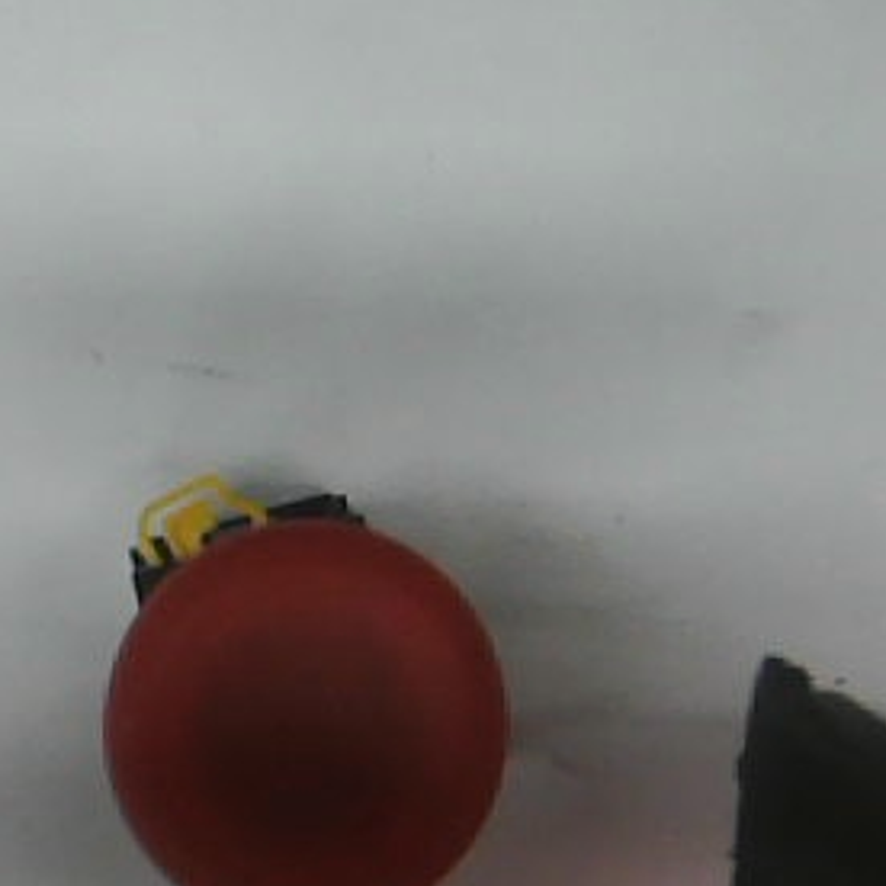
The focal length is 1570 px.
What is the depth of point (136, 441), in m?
0.224
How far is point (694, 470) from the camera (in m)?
0.233
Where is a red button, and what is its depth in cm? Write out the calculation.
Position in the image: (309, 698)
Opposite edges: (107, 725), (505, 725)
Size in pixels = 505 - 107 = 398 px
Real size ≈ 3.8 cm
Distance from the camera = focal length * real size / size in pixels = 1570 * 3.8 / 398 = 15.0 cm
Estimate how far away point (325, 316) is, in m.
0.228
